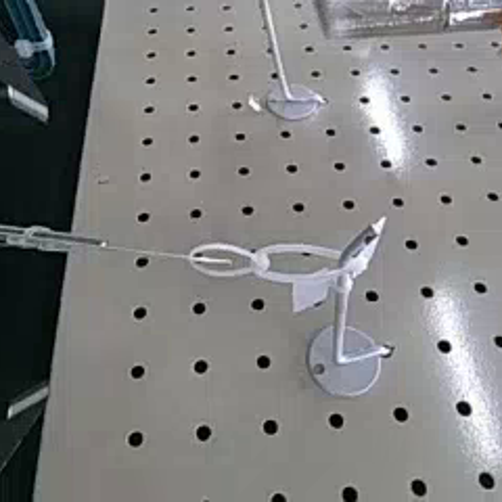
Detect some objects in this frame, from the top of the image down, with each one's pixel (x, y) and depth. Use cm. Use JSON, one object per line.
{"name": "white metal hook stand", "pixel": [289, 101], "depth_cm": 30.1}
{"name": "white plastic loop", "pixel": [310, 289], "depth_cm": 14.9}
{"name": "white metal hook stand", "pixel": [344, 360], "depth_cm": 20.6}

